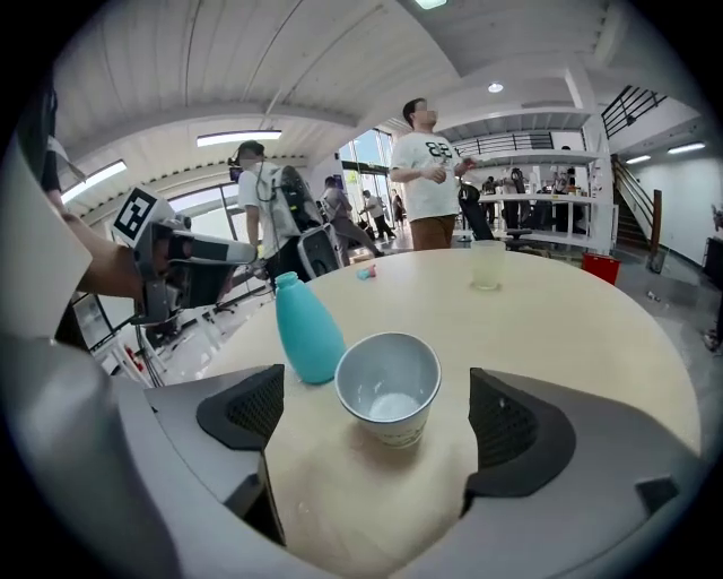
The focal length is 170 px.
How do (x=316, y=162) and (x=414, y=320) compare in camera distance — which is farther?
(x=316, y=162)

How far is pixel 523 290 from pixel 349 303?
403 mm

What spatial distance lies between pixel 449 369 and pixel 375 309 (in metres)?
0.202

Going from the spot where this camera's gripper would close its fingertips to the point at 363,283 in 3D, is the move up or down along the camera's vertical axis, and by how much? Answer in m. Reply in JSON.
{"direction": "up", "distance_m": 0.067}

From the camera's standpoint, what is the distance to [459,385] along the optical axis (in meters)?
0.163

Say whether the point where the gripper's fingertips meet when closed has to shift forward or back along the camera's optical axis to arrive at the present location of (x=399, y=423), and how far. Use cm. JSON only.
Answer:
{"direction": "back", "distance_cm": 2.4}

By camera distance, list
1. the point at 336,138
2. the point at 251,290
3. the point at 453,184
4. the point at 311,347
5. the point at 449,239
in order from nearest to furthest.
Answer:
the point at 311,347
the point at 453,184
the point at 449,239
the point at 336,138
the point at 251,290

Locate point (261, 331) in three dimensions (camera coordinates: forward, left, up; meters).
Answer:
(0.364, 0.257, -0.106)

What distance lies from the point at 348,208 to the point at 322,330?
8.958ft

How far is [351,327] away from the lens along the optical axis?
316 mm

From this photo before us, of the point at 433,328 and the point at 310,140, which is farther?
the point at 310,140

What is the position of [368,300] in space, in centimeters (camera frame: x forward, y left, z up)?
(40.6, 0.0, -3.0)

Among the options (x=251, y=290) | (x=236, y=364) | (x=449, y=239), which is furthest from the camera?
(x=251, y=290)

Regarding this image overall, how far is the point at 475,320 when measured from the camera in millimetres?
255

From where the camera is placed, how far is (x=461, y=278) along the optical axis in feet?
1.358

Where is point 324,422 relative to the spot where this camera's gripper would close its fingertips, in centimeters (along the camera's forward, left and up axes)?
(4.7, 4.1, -9.3)

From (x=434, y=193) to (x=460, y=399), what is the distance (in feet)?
3.664

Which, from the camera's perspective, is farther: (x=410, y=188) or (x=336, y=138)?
(x=336, y=138)

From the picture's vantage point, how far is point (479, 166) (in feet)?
5.211

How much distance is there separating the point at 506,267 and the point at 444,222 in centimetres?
72.8

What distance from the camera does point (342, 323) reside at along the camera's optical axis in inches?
13.15

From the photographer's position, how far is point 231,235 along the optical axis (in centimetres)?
316.1

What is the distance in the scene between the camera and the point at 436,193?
3.123ft

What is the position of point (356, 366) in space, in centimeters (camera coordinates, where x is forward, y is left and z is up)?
(12.8, 1.0, -6.3)

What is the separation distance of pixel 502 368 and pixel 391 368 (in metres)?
0.147

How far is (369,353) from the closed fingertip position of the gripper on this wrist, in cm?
2.8

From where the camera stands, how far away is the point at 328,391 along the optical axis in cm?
19.1
